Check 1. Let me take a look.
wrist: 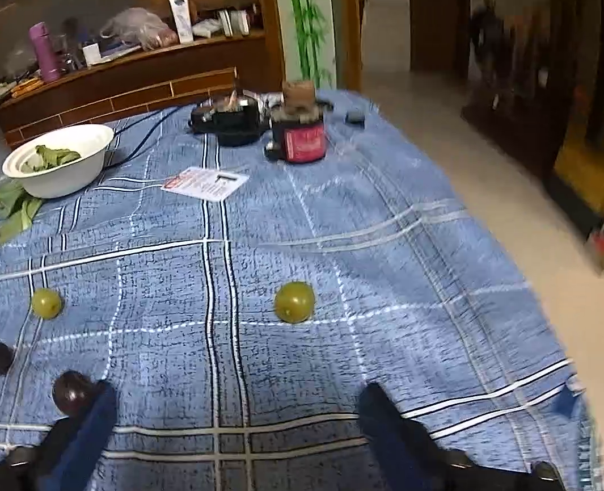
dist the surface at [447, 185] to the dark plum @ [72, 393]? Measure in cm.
33.6 centimeters.

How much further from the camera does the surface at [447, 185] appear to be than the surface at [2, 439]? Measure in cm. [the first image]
17.5 centimeters.

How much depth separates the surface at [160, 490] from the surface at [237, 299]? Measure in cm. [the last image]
9.9 centimeters.

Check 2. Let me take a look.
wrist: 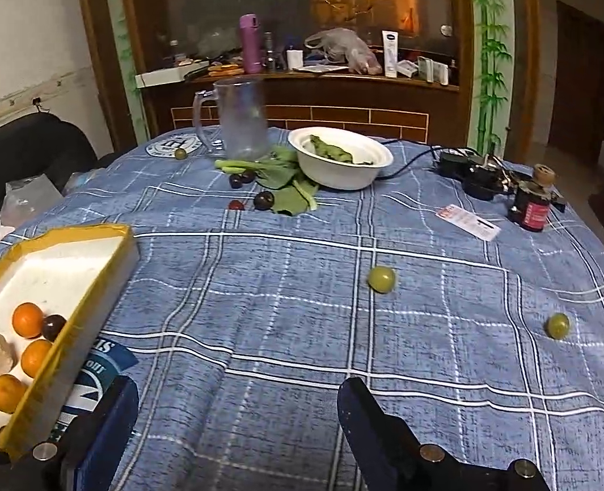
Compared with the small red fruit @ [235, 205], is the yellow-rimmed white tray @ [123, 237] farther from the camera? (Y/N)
N.

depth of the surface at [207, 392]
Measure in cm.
21.7 centimeters.

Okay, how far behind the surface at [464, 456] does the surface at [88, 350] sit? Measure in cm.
5.9 centimeters.

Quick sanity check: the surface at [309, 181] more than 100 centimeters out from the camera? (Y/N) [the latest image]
N.

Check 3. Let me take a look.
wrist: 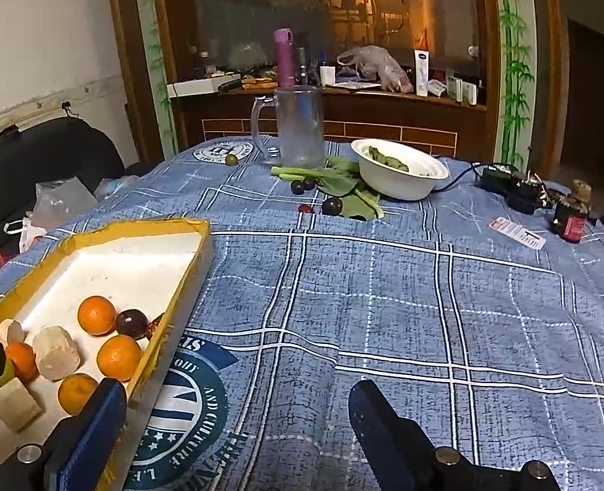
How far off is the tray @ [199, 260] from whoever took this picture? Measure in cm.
30.0 centimeters.

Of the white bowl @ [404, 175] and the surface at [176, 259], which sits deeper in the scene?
The white bowl @ [404, 175].

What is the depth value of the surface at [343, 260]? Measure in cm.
34.9 centimeters.

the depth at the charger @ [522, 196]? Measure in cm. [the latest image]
48.0 centimeters.

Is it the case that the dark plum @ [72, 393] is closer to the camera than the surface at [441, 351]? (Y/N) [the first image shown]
Y.

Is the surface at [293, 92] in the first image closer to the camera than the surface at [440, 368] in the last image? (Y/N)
N.

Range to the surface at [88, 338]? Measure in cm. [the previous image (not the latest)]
24.2 centimeters.

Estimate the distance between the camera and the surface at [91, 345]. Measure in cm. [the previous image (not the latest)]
24.7 centimeters.

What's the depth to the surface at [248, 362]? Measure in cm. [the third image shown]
24.3 centimeters.

